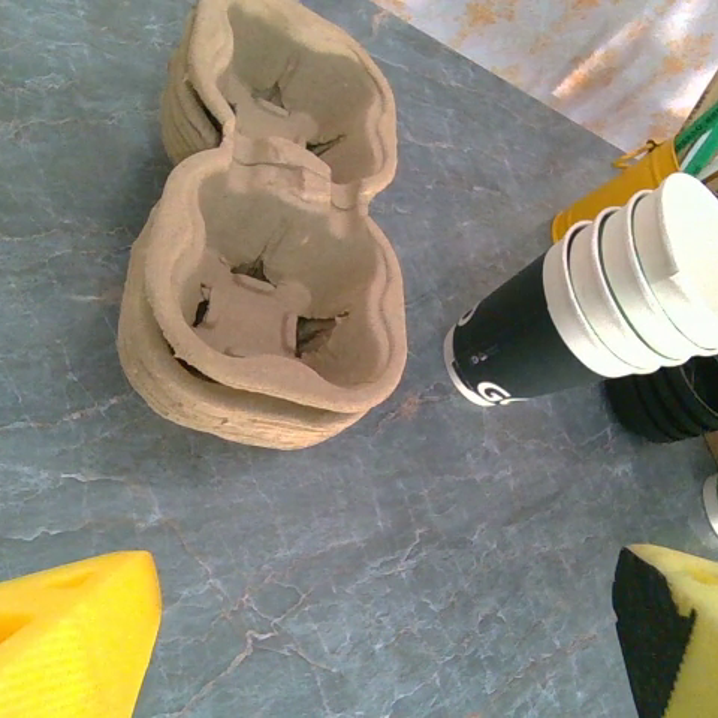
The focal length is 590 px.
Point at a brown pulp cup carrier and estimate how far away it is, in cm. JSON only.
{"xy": [261, 332], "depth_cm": 26.8}
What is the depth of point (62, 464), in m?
0.233
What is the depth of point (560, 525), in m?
0.388
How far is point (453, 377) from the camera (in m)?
0.374
